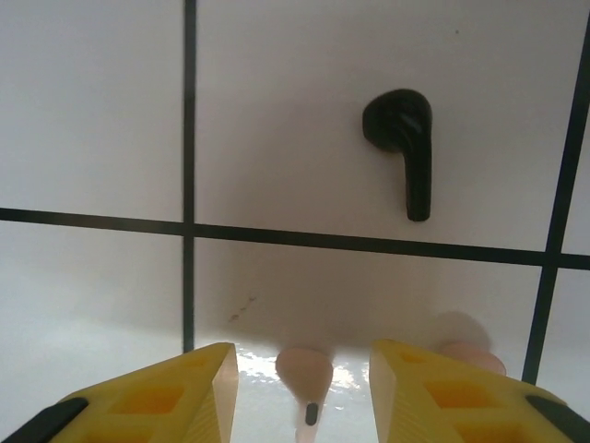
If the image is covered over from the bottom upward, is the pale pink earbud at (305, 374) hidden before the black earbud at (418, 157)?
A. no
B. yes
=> B. yes
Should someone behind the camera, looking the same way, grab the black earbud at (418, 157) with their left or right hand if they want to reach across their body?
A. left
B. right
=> A. left
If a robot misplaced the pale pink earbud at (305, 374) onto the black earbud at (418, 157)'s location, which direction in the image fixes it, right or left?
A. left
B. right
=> A. left
